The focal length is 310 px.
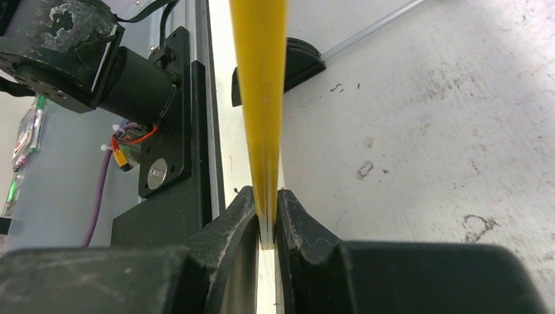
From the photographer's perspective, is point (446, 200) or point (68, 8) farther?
point (68, 8)

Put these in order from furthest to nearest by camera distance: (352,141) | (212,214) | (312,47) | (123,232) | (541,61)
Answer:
(123,232), (212,214), (312,47), (352,141), (541,61)

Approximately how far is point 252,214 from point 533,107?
132mm

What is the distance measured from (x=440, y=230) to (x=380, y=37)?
123 millimetres

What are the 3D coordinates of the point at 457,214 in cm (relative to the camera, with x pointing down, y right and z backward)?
(2.6, 8.2, -13.9)

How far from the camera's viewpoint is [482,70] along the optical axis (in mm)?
153

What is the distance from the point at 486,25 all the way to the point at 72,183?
501 millimetres

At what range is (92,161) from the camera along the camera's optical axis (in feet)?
1.362

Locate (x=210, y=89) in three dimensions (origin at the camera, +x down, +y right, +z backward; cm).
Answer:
(-6.8, -6.8, -30.8)

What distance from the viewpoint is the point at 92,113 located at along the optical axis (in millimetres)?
477

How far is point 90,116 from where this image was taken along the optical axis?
483 mm

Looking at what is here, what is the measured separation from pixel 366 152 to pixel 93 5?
23.3cm

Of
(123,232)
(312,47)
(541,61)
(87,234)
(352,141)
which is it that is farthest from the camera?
(87,234)

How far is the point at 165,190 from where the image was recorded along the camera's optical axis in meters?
0.281

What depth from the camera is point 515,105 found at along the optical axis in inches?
5.48

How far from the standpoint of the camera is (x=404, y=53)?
182mm

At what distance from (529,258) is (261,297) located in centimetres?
13.5

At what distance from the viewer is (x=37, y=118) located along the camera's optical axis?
61.4cm

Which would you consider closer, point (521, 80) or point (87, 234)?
point (521, 80)

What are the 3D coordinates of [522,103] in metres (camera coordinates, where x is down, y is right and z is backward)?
(-0.024, 0.111, -0.138)

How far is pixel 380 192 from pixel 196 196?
152 millimetres

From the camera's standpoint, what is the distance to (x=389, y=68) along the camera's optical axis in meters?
0.185

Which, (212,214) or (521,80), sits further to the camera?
(212,214)
